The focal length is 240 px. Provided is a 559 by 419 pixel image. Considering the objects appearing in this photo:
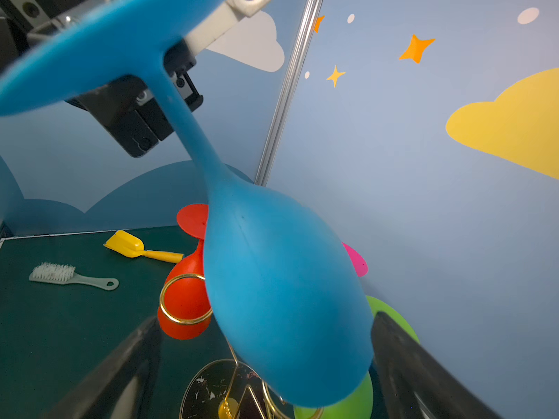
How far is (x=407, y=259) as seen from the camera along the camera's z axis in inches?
20.90

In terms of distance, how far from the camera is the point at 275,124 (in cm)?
83.0

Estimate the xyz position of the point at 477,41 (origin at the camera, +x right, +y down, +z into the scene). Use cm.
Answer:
(33.9, -27.3, 41.4)

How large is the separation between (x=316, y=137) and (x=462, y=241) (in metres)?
0.420

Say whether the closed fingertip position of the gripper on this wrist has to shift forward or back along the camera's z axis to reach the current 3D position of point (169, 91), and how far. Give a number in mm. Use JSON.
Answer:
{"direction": "back", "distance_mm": 21}

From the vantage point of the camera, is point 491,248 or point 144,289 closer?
point 491,248

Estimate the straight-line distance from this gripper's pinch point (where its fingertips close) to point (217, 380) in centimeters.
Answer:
42.5

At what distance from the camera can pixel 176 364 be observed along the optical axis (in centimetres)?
44.2

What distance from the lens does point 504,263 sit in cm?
41.9

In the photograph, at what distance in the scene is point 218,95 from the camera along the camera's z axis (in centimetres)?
68.2

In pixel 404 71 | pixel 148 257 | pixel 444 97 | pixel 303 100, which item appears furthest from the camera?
pixel 303 100

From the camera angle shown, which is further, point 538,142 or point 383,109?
point 383,109

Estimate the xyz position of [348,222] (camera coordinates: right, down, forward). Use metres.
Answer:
(0.177, 0.028, 0.641)

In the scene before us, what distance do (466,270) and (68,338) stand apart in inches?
28.41

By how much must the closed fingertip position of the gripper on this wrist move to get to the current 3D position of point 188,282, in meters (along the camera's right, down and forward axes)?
(-0.078, 0.020, 0.123)

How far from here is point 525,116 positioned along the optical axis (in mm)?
382

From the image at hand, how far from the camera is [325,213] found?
69.8 centimetres

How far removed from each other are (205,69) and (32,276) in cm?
61.0

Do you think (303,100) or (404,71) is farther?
(303,100)

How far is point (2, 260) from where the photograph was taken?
1.557 ft

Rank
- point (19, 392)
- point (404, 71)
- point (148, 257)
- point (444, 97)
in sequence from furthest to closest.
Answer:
point (148, 257) → point (404, 71) → point (444, 97) → point (19, 392)

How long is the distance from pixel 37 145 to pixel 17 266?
0.864 ft

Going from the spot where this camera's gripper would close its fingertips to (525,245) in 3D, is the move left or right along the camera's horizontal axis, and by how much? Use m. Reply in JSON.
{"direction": "right", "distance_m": 0.384}

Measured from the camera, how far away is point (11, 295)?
43.0 centimetres

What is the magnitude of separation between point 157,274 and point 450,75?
74.4 cm

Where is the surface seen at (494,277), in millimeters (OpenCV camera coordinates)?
(353, 104, 430)

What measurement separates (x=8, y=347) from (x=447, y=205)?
2.623 feet
